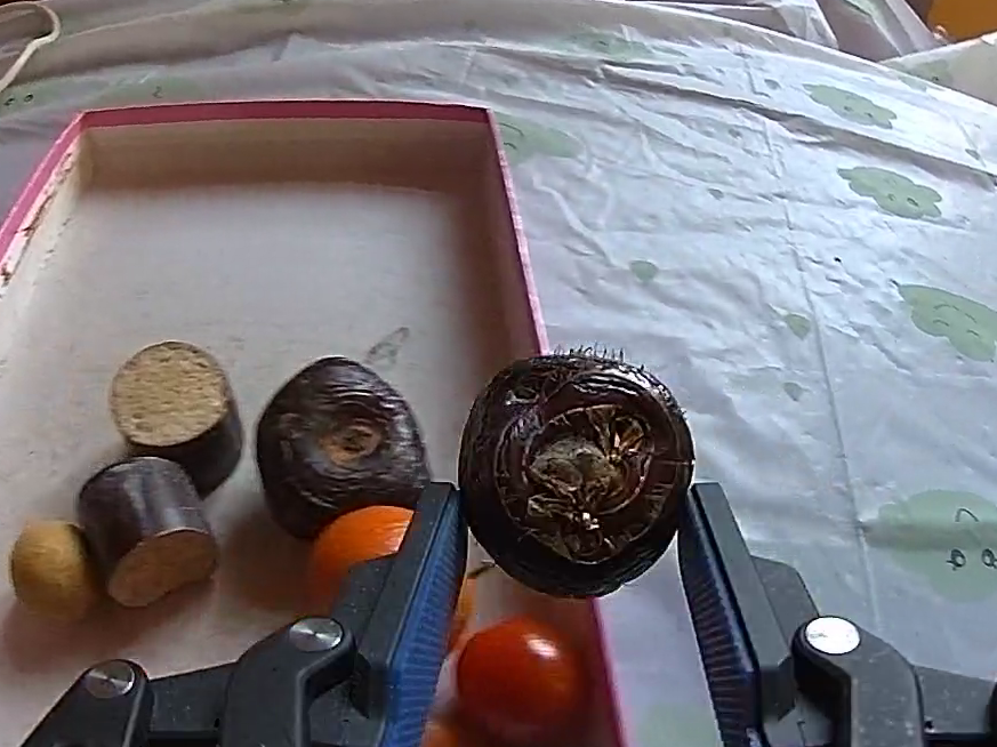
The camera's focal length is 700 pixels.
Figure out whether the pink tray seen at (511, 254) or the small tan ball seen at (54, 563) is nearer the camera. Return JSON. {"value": "small tan ball"}
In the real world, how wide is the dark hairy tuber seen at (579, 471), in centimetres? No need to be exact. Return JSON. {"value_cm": 4}
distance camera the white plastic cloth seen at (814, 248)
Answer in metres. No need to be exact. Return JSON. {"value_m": 0.31}
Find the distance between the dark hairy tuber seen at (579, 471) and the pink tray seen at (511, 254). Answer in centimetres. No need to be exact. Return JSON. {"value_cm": 14}
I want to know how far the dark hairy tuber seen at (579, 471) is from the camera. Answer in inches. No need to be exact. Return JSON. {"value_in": 4}
